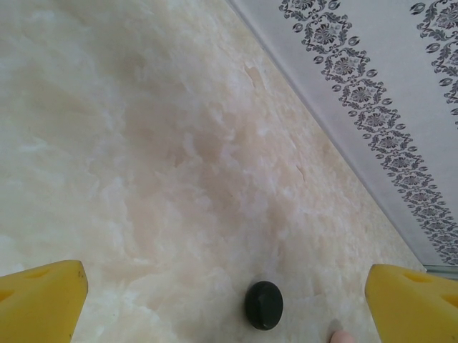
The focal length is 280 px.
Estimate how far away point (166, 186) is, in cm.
26.3
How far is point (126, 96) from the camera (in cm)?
25.2
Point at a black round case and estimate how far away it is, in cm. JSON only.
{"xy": [264, 305], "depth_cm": 29.2}
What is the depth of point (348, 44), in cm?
40.2
